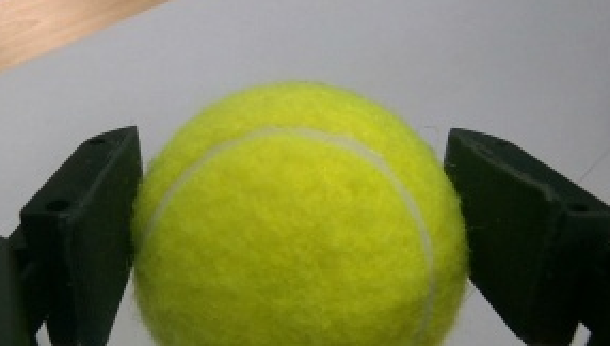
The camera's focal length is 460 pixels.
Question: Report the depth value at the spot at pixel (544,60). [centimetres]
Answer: 39.7 cm

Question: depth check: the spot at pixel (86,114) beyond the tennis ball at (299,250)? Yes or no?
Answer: Yes

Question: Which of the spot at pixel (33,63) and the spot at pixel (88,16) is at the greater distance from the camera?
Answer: The spot at pixel (88,16)

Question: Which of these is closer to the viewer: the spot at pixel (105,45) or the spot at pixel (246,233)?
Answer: The spot at pixel (246,233)

